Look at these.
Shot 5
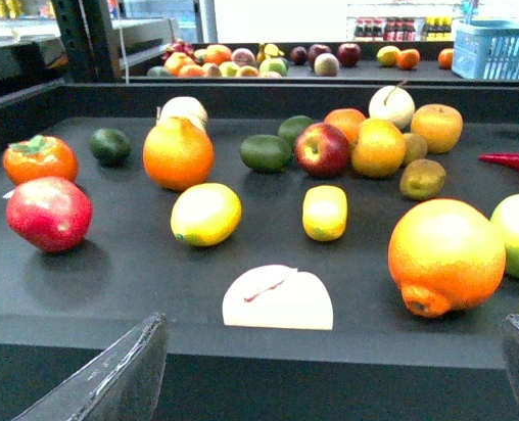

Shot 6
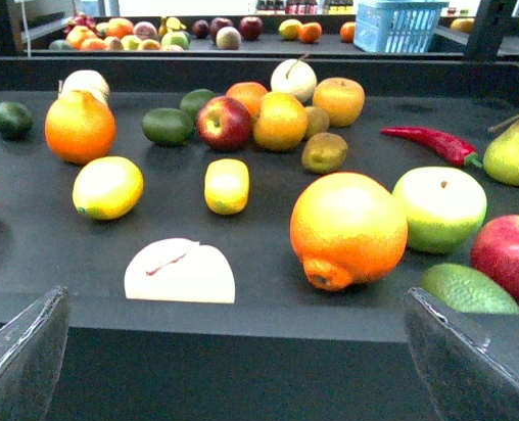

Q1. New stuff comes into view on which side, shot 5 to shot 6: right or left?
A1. right

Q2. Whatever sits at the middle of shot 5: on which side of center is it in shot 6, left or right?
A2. left

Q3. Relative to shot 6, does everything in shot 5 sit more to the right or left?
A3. right

